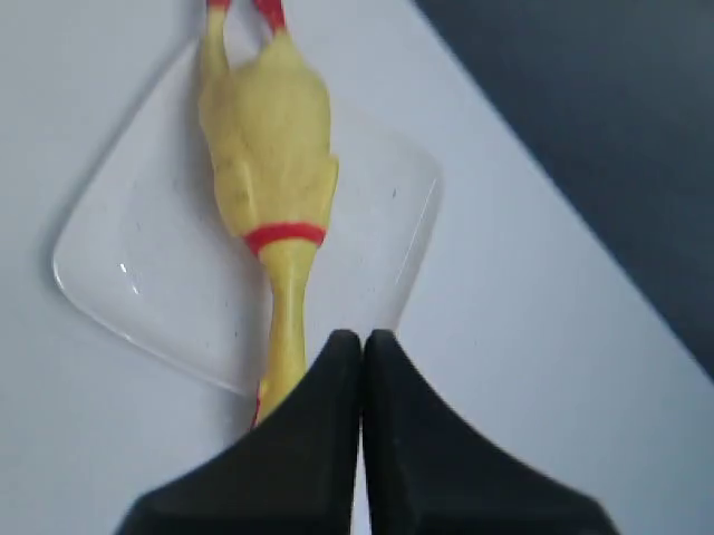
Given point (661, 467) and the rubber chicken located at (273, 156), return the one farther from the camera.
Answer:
Point (661, 467).
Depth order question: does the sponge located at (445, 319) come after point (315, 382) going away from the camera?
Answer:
Not in view.
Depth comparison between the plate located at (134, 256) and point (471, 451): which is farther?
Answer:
The plate located at (134, 256).
